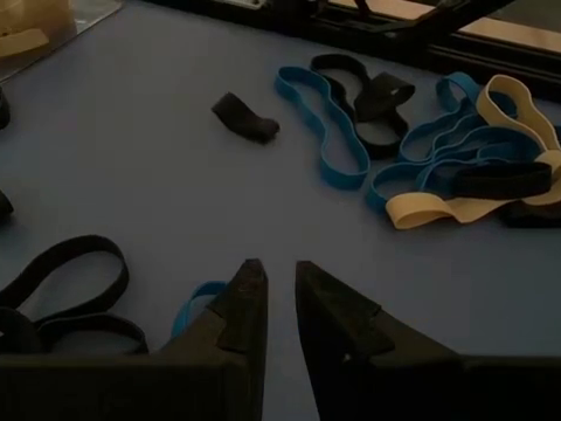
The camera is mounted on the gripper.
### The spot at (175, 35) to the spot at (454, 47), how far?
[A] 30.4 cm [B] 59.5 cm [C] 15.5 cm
[A]

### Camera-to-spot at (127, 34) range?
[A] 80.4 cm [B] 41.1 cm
[B]

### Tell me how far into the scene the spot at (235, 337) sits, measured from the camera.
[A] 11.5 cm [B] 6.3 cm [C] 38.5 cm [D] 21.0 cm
[B]

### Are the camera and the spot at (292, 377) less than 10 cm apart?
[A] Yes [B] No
[B]

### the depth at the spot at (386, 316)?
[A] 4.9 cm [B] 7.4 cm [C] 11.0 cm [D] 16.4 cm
[B]

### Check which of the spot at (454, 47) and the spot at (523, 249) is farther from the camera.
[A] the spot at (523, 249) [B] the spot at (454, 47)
[B]

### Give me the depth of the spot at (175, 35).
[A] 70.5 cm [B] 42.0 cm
[B]

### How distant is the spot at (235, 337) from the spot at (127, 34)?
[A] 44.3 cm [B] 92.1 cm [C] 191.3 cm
[A]

